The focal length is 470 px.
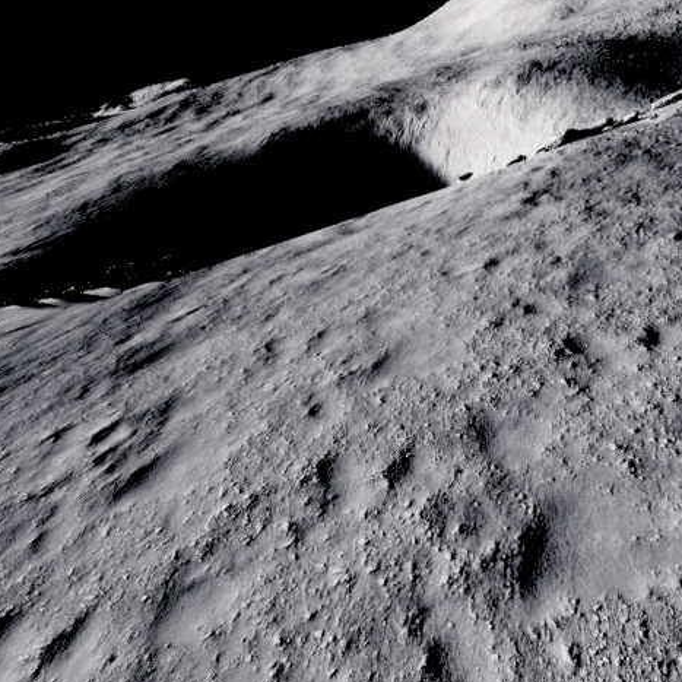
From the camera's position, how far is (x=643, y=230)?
29.9 feet

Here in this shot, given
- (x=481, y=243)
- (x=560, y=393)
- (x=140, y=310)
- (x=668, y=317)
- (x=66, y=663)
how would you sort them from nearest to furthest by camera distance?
(x=66, y=663), (x=560, y=393), (x=668, y=317), (x=481, y=243), (x=140, y=310)

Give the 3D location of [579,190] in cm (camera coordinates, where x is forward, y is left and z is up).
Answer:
(1208, -645, 407)

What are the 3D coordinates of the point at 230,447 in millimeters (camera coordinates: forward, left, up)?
(7318, 1654, -1630)

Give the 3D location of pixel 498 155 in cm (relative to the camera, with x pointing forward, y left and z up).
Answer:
(7176, -2495, 2911)

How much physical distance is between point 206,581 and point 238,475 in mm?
1575

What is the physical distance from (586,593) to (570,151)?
1681 centimetres

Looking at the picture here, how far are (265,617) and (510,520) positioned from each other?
8.83 ft

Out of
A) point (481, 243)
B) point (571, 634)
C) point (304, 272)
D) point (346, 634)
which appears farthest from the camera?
point (304, 272)

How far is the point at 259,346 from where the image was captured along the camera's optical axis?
9.90 metres

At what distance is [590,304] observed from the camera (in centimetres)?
750

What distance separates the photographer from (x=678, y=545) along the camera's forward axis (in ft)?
12.9

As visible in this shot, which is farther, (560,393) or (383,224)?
(383,224)

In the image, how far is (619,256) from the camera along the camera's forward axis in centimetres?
853

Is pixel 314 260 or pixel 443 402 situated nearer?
pixel 443 402

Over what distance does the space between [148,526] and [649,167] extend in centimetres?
1424

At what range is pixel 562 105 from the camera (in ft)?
222

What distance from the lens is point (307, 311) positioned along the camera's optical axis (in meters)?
10.7

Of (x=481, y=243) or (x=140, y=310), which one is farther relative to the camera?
(x=140, y=310)

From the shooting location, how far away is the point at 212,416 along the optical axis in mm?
8198

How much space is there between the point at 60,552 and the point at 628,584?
6805 mm

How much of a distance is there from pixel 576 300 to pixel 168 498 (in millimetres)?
7160

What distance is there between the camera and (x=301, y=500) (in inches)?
233
